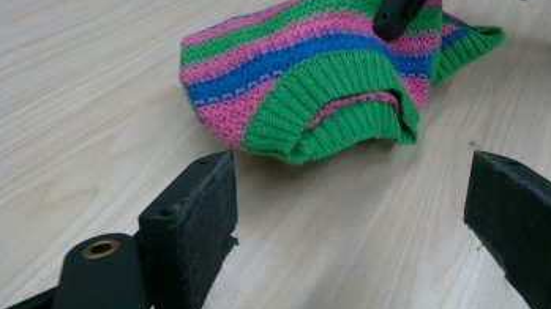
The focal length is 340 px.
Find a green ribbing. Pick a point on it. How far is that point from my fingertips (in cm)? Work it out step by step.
Where the fingertips would meet: pixel (351, 174), depth ≈ 11.4 cm
Green ribbing: pixel (341, 74), depth ≈ 16.6 cm
Ahead = object depth - fingertip depth = 16.6 - 11.4 = 5.2 cm
Right of the fingertips ≈ 0.0 cm
Down from the fingertips ≈ -4.5 cm
Total distance = √(ahead² + right² + down²) = √(5.2² + 0.0² + (-4.5)²) = 6.9 cm
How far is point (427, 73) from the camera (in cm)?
19.9
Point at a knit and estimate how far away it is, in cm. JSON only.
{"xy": [302, 87], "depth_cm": 16.2}
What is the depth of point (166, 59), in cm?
24.4
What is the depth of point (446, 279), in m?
0.166
